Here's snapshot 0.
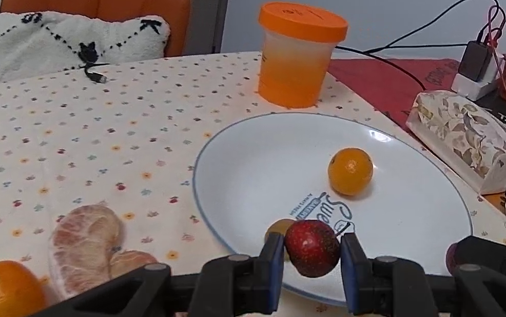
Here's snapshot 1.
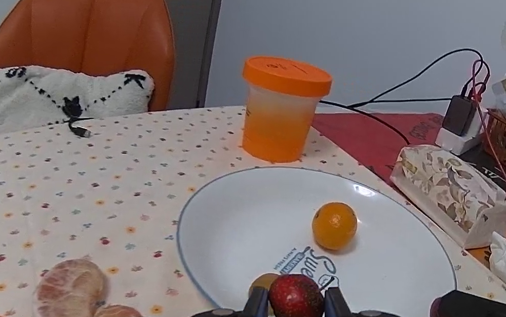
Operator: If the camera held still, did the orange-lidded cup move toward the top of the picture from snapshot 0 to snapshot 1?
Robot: No.
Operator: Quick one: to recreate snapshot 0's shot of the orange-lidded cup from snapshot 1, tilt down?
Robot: Yes.
